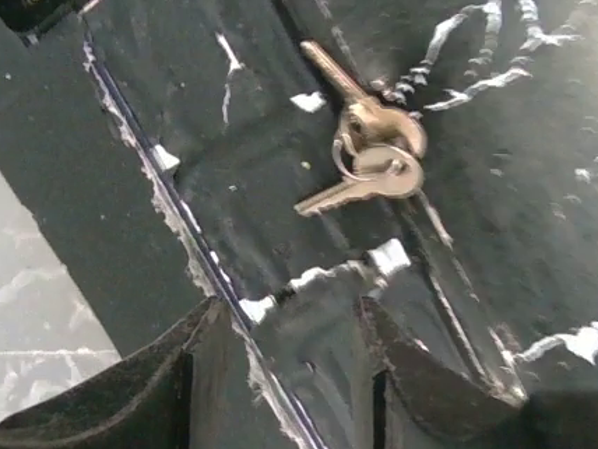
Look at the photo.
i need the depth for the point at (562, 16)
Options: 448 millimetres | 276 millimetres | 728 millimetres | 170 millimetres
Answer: 170 millimetres
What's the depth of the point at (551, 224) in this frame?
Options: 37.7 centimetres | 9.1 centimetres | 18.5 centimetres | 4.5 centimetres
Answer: 18.5 centimetres
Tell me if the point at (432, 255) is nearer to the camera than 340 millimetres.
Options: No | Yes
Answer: Yes
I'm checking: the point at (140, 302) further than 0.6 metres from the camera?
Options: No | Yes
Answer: No
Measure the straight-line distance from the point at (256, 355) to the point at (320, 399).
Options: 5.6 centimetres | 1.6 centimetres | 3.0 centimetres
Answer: 3.0 centimetres
